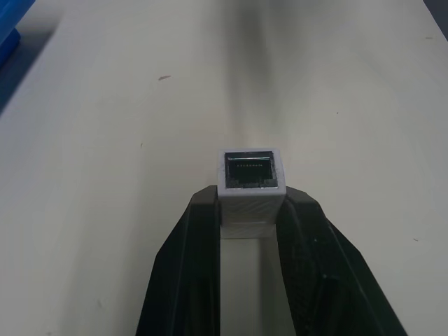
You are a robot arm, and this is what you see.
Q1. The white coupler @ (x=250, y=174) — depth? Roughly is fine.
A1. The distance from the camera to the white coupler @ (x=250, y=174) is 0.08m.

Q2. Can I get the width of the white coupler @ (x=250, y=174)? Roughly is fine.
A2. From the image, the width of the white coupler @ (x=250, y=174) is estimated at 0.02m.

